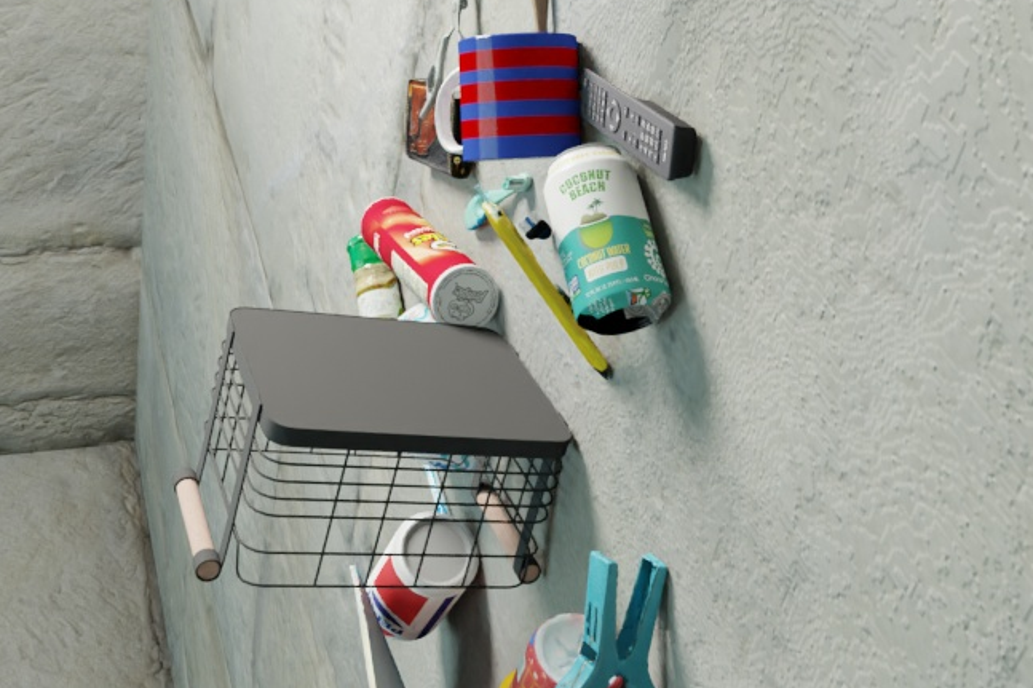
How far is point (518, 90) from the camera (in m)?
0.89
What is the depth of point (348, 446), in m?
0.93
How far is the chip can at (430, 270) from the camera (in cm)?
117.0
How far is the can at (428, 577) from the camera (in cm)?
119.0
